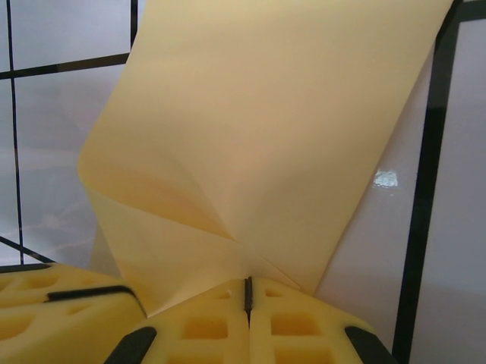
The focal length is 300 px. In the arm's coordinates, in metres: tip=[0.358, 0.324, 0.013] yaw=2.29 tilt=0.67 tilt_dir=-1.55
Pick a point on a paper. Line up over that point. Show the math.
Paper: pixel (266, 129)
Going straight down, the gripper lands at: (253, 292)
Error right in the image ≈ 0.006 m
Error up in the image ≈ 0.051 m
Image right, in the arm's axes = (cos(yaw), sin(yaw)) = (cos(2.29), sin(2.29)) = (-0.659, 0.752)
Image up, in the arm's axes = (-sin(yaw), cos(yaw)) = (-0.752, -0.659)
Move = error right × image right + error up × image up = 0.006 × (-0.659, 0.752) + 0.051 × (-0.752, -0.659) = (-0.042, -0.029) m
Goal = tip + move = (0.358, 0.324) + (-0.042, -0.029) = (0.316, 0.295) m
Distance to move = √((-0.042)² + (-0.029)²) = 0.051 m
Lined up before the move (within 0.02 m)? 0.051 ≥ 0.02, so no
